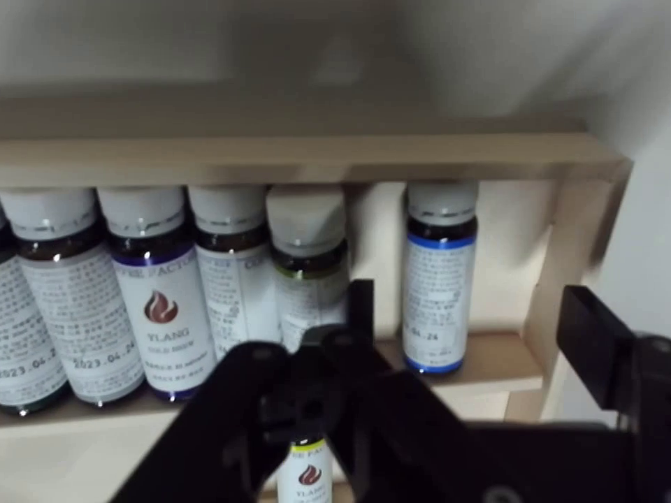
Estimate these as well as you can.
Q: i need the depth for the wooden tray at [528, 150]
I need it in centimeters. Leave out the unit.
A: 14.7
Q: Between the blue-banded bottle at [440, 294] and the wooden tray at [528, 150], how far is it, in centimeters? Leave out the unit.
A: 5.2
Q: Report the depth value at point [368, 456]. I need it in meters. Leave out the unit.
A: 0.103
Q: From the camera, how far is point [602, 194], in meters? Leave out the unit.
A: 0.150
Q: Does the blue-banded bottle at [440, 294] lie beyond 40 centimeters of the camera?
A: No
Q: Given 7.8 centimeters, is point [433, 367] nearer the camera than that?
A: No
